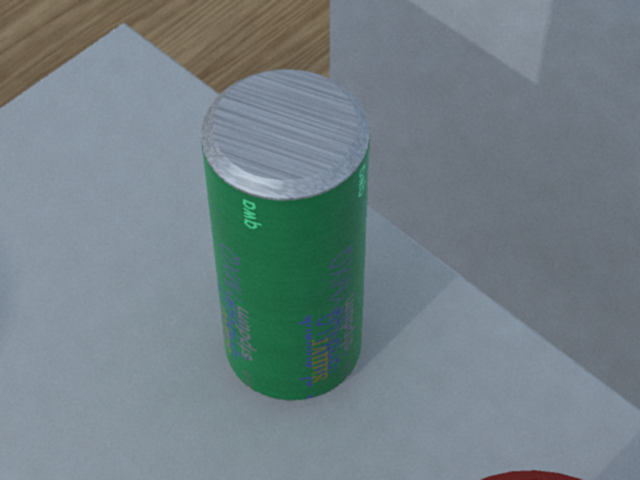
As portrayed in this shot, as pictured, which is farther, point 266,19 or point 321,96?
point 266,19

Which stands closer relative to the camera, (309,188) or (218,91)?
(309,188)

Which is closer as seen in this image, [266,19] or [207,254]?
[207,254]

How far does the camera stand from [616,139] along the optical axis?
68.5 cm

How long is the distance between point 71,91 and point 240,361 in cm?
17.4

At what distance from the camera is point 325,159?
16.72 inches

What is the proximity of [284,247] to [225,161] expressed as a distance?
0.117 ft

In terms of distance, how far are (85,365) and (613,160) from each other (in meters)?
0.30

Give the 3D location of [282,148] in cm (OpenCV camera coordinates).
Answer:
(-1.2, -2.8, 42.7)

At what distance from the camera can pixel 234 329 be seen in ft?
1.64

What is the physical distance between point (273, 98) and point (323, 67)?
1367mm

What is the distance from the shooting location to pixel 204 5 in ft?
6.11

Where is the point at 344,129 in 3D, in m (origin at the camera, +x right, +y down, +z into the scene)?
(0.008, -0.034, 0.432)

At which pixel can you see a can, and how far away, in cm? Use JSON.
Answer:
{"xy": [288, 229], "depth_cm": 43.4}

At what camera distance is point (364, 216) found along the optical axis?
1.511ft

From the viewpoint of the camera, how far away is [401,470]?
511 millimetres

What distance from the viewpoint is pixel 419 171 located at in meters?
0.84

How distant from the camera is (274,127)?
0.43 meters
